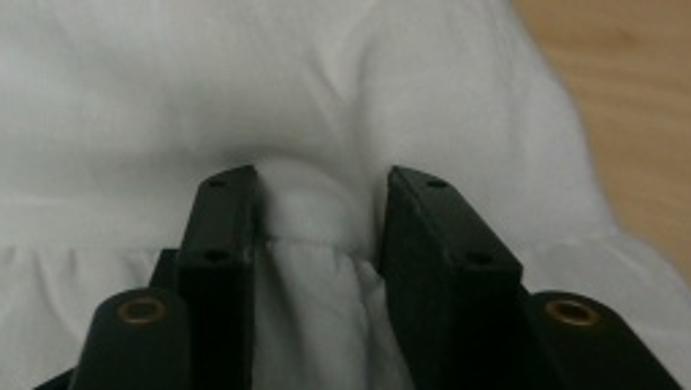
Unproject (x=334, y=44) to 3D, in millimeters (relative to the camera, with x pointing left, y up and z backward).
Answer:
(3, 32, -128)

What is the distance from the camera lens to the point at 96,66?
0.395 ft

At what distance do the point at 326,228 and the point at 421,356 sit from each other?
28mm

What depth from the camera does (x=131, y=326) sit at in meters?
0.07

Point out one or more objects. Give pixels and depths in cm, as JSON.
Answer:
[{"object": "skirt", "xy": [25, 44], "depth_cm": 12.3}]

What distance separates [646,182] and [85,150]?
11.7cm

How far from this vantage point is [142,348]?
0.06 metres

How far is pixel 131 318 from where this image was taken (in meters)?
0.07

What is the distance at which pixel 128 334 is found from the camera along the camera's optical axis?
0.06 meters

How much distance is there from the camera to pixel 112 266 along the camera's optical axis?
10.0 cm

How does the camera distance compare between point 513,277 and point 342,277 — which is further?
point 342,277

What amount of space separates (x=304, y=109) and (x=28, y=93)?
2.34 inches

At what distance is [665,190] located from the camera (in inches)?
5.26

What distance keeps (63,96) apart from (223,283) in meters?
0.07

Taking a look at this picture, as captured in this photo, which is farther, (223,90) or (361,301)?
(223,90)

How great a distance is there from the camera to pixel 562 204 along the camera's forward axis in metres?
0.11

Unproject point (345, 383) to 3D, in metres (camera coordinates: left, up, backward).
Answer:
(0.000, -0.028, -0.087)

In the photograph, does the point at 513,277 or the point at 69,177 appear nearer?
the point at 513,277
